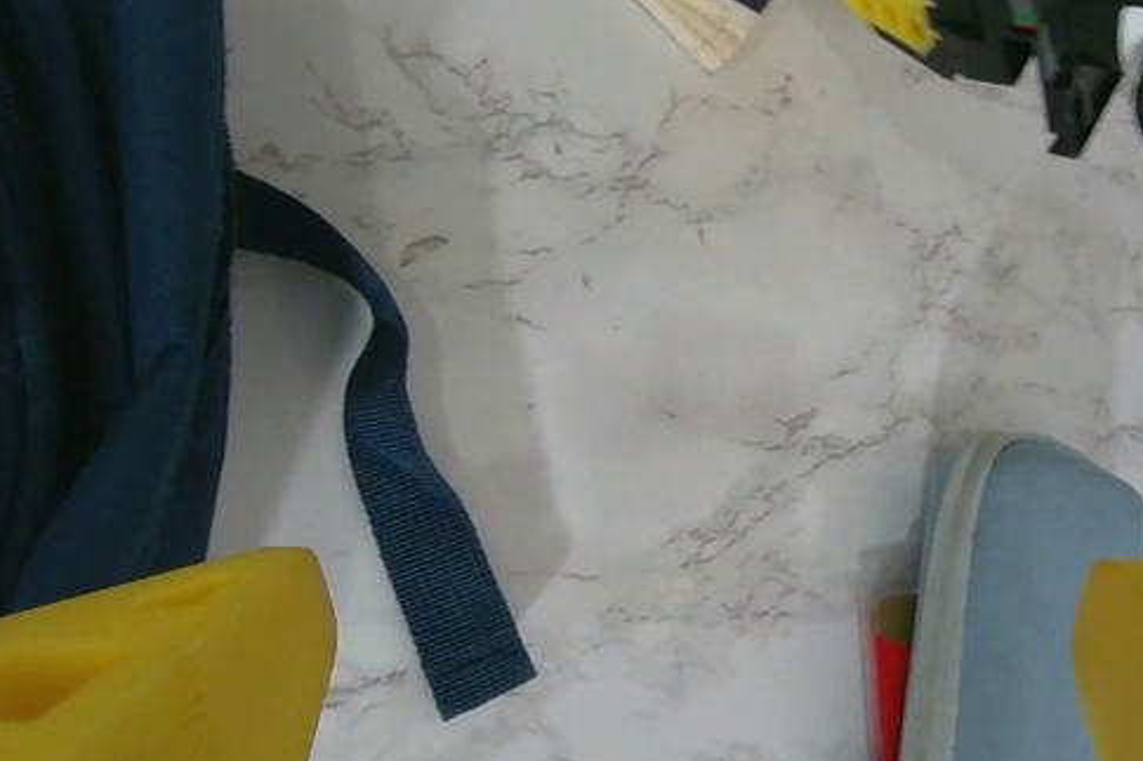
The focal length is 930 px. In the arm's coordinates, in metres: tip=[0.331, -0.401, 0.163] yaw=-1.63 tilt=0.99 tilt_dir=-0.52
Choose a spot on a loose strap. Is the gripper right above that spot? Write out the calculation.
Loose strap: pixel (430, 533)
Going straight down, the gripper lands at: (341, 614)
Error right in the image ≈ 0.016 m
Error up in the image ≈ 0.018 m
Image right, in the arm's axes = (cos(yaw), sin(yaw)) = (cos(-1.63), sin(-1.63)) = (-0.059, -0.998)
Image up, in the arm's axes = (-sin(yaw), cos(yaw)) = (0.998, -0.059)
Move = error right * image right + error up * image up = 0.016 * (-0.059, -0.998) + 0.018 * (0.998, -0.059) = (0.017, -0.017) m
Goal = tip + move = (0.331, -0.401) + (0.017, -0.017) = (0.348, -0.418) m
Length of the move = sqrt(0.017^2 + (-0.017)^2) = 0.024 m
Lined up (within 0.02 m)? 0.024 >= 0.02, so no
